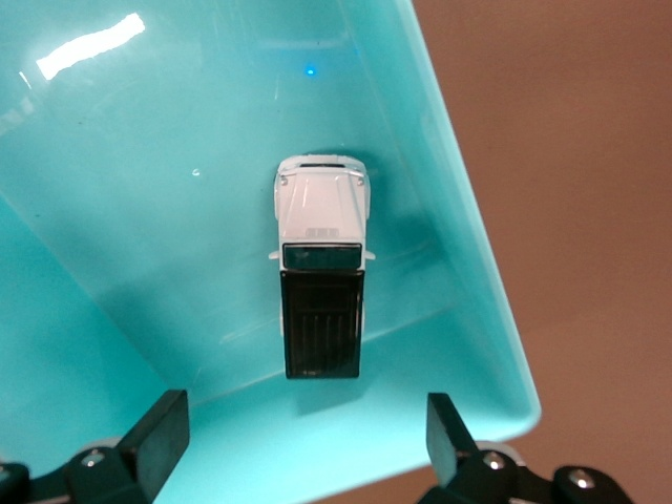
Roughly how far is point (207, 429) from point (207, 460) in the actual scene?
Options: 12.2 cm | 25.6 cm | 5.8 cm | 2.7 cm
2.7 cm
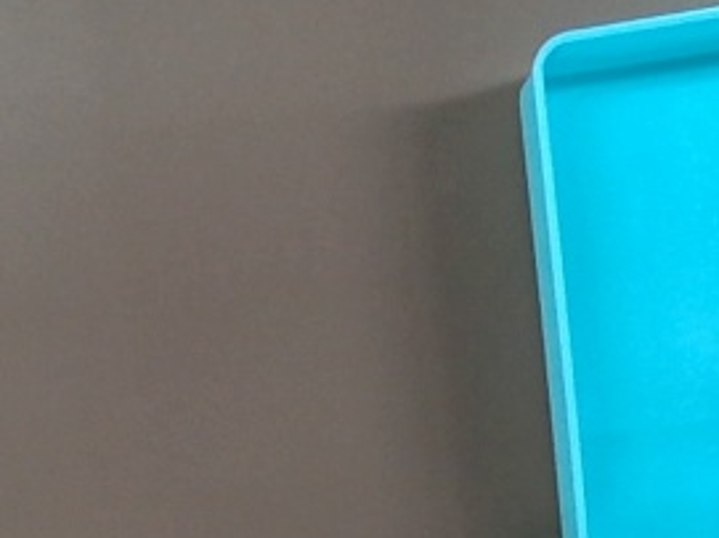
Roughly how far is point (415, 261) from point (155, 483) in the actual scene?
Options: 39.6 cm | 18.9 cm
18.9 cm
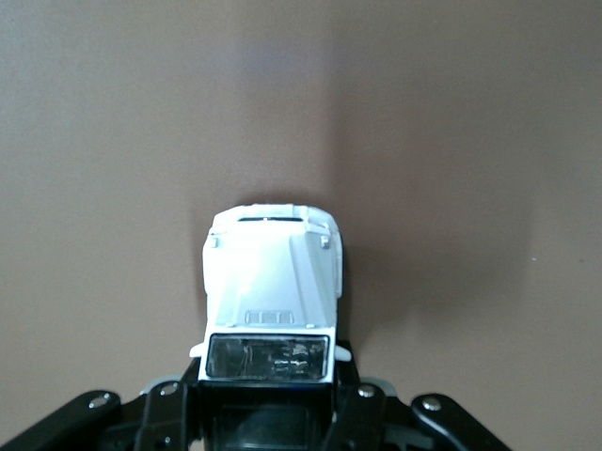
Roughly how far is point (479, 236) from point (300, 256) in the actual scene?
Options: 4.7 cm | 8.2 cm | 14.0 cm | 2.8 cm
8.2 cm
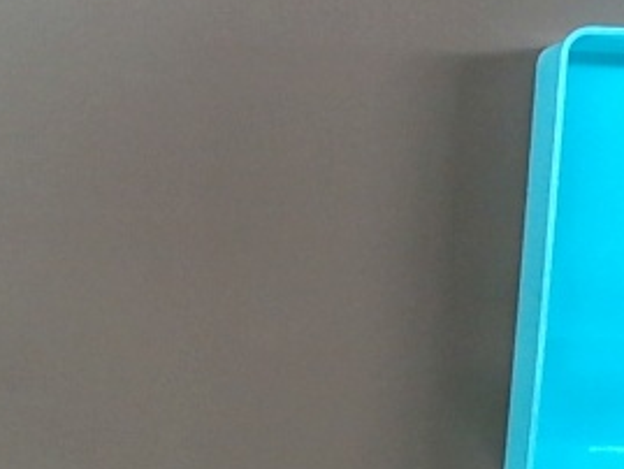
Roughly how far is point (281, 291) from point (400, 379) in the actual scene?
Options: 70.2 cm | 19.3 cm | 10.1 cm | 36.8 cm
10.1 cm
